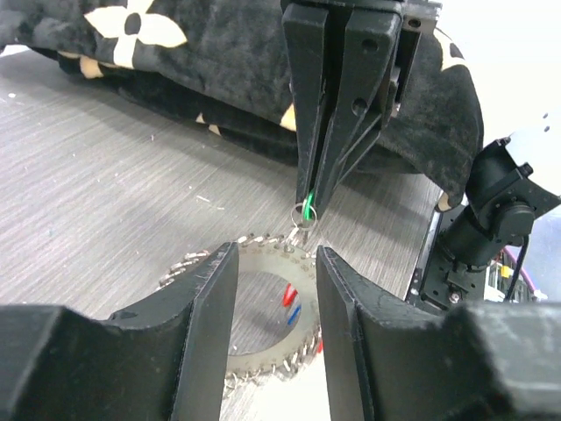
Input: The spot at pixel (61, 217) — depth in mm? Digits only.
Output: 367
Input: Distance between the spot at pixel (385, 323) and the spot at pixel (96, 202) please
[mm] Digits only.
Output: 401
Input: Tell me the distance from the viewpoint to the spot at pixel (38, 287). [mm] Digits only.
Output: 311
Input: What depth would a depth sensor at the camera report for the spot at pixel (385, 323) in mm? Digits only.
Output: 62
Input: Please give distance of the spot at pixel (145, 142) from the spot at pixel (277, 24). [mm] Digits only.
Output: 234
